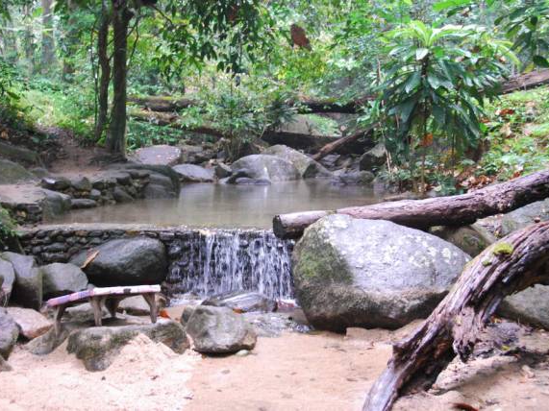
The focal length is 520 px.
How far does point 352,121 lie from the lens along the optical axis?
1594cm

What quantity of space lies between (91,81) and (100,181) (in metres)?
6.07

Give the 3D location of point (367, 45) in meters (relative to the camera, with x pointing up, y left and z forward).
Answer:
(3.42, -1.99, 11.08)

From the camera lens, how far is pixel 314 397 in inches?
125

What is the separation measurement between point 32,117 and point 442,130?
8.05 m

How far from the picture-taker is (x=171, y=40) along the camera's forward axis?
5.85 meters

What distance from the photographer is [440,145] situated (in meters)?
8.76

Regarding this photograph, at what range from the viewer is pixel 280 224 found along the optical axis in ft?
17.4

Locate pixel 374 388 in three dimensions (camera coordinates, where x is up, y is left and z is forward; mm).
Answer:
(-966, -527, 2735)

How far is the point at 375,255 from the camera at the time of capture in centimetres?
455

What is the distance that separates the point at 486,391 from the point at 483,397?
0.29ft

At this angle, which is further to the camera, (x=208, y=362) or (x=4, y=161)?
(x=4, y=161)

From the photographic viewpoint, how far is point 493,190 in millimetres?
4988

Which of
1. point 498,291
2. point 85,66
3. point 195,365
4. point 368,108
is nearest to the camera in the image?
point 498,291

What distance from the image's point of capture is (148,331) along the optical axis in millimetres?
3836

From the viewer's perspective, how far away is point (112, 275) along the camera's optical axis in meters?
5.64

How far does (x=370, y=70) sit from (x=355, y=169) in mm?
2914

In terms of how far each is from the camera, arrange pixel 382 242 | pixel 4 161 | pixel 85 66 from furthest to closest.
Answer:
pixel 85 66 > pixel 4 161 > pixel 382 242

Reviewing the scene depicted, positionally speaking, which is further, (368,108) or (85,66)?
(85,66)

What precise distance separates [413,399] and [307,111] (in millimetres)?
14751

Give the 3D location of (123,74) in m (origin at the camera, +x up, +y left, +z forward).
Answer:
(2.59, 2.98, 10.13)

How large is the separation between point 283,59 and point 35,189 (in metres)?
4.95

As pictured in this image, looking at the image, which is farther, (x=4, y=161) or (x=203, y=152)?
(x=203, y=152)
